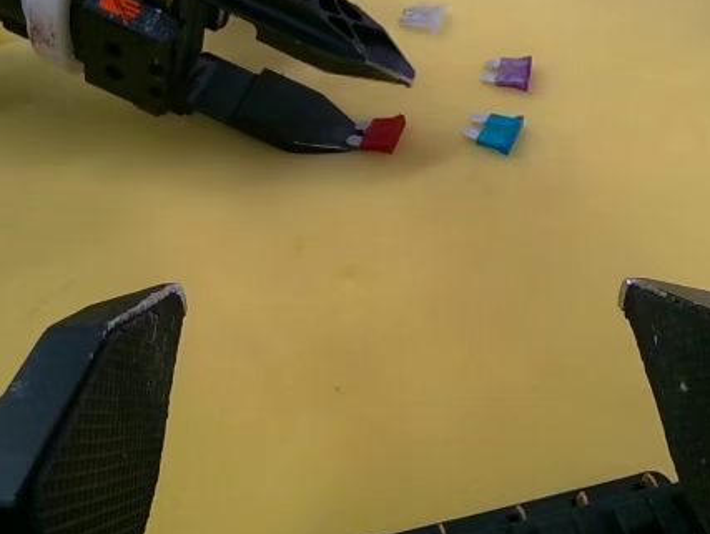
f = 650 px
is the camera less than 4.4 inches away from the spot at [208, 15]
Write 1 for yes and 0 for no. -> 0
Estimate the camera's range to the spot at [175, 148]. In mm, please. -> 236 millimetres
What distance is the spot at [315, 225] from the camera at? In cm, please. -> 21.1 centimetres
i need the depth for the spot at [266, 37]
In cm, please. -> 21.1 centimetres
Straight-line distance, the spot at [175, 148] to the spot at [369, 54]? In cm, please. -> 7.9 centimetres
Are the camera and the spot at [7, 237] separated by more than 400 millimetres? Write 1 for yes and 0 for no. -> 0
